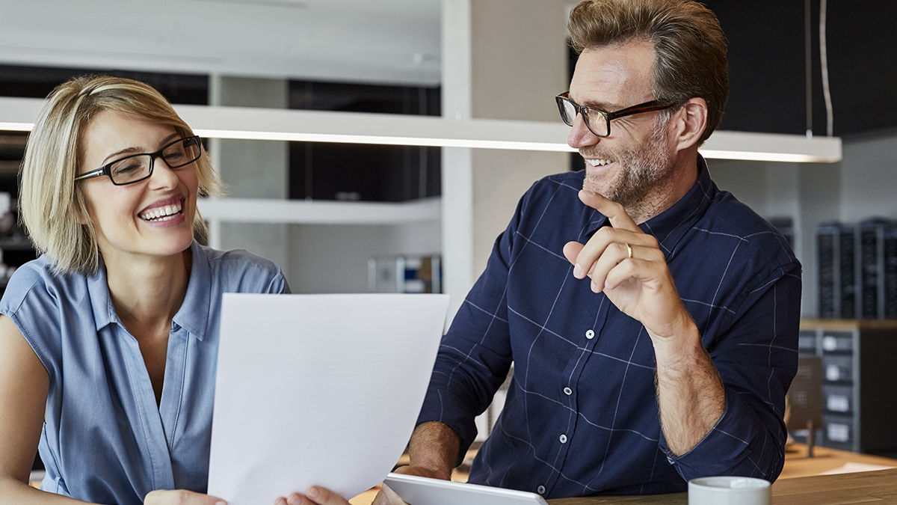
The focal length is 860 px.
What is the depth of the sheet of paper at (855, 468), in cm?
244.5
